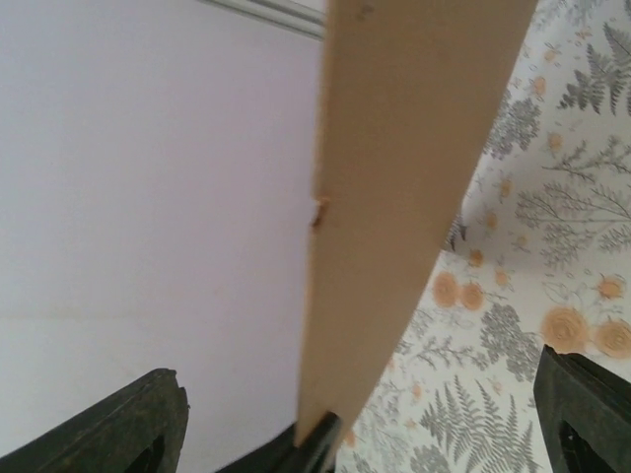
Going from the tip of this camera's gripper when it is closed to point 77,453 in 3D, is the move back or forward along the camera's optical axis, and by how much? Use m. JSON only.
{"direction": "back", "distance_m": 0.032}

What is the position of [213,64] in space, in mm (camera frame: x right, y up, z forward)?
(-139, 237, 596)

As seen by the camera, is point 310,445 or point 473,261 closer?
point 310,445

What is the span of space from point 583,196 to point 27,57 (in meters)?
0.599

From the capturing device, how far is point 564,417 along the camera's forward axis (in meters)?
0.079

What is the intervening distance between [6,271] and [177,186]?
0.214 m

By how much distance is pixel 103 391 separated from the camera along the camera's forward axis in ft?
1.859

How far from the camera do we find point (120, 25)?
0.546 meters

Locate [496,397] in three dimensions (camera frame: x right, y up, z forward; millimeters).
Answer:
(174, -155, 391)

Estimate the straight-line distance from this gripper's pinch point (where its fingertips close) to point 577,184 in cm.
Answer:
32.5

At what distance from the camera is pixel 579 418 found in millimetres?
74

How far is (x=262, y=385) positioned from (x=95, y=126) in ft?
1.400

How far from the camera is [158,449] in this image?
0.282 feet

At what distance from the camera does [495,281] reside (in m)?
0.402

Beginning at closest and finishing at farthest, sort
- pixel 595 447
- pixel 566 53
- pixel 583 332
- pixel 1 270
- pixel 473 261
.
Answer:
pixel 595 447 < pixel 583 332 < pixel 566 53 < pixel 473 261 < pixel 1 270

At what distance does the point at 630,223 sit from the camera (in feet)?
0.960

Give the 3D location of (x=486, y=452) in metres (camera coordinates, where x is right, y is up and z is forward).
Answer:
(0.167, -0.212, 0.396)

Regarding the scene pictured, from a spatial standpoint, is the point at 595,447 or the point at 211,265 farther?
the point at 211,265

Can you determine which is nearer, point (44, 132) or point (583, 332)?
point (583, 332)

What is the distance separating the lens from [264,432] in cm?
66.5

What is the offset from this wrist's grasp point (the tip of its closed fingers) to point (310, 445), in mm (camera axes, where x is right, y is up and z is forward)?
(-12, -74, 124)

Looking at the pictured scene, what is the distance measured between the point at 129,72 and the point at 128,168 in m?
0.120

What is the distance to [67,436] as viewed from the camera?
6.5 cm

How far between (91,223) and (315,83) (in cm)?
37.4

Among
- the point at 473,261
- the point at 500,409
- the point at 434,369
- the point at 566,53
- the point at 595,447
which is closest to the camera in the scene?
the point at 595,447

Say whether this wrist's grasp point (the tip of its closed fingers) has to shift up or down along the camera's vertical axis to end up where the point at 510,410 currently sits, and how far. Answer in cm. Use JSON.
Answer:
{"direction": "down", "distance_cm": 12.7}

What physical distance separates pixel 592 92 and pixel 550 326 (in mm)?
198
